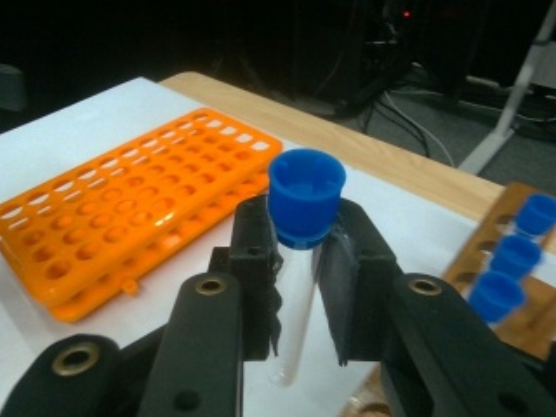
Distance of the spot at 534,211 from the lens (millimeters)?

181mm

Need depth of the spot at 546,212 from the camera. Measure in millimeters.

180mm

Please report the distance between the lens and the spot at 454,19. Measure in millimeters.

1553mm

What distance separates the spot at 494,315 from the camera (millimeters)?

148mm

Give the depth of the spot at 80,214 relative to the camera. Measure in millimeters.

296mm

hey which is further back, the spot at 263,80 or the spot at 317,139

the spot at 263,80

